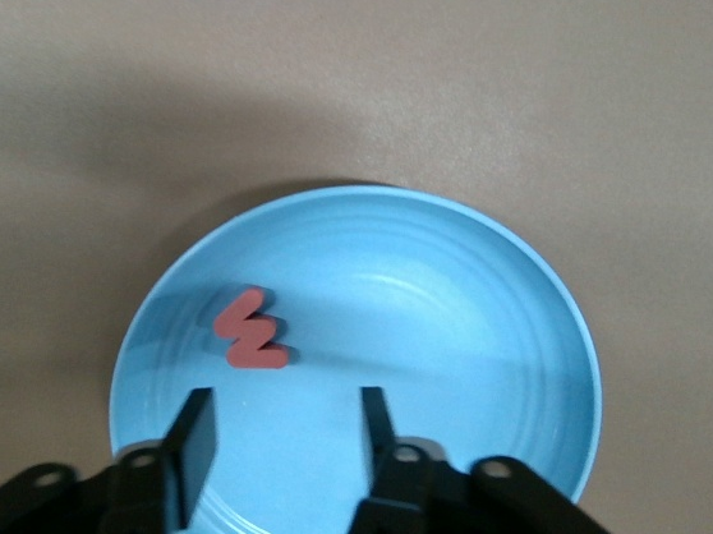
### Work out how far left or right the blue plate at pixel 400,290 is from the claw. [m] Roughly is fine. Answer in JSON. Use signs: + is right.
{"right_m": 0.05}

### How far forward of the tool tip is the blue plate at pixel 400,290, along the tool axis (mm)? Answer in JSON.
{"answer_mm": 48}

